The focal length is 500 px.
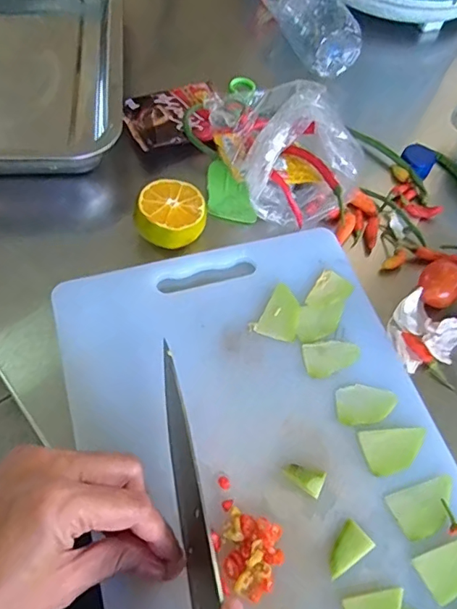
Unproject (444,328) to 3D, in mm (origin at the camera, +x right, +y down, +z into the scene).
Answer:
(163, 18, 375)

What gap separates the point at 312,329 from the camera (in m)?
0.368

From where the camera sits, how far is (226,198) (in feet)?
1.465

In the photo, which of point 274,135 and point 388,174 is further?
point 388,174

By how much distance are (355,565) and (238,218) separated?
0.274 metres

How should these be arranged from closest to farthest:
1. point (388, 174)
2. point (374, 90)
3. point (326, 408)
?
point (326, 408) → point (388, 174) → point (374, 90)

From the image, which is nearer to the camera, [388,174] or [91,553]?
[91,553]

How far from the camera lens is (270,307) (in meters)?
0.374

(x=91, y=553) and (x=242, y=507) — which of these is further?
(x=242, y=507)

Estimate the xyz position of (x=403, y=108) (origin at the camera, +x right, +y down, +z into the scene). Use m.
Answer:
(0.250, -0.280, 0.704)

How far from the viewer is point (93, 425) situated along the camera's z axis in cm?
32.9

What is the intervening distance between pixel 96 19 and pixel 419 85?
433mm

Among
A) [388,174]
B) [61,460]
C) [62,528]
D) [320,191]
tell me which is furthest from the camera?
[388,174]

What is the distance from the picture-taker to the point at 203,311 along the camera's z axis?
1.207ft

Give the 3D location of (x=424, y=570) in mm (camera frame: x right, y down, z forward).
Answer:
(115, 156, 294)

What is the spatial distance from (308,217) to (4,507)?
0.313 metres

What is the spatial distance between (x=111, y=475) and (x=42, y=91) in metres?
0.400

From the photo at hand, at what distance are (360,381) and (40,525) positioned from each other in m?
0.220

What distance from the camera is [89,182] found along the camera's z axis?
1.482 ft

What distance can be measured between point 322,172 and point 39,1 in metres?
0.420

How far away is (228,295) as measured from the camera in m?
0.381

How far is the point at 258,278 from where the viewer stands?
1.286 feet

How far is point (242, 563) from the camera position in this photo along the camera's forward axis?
0.286m
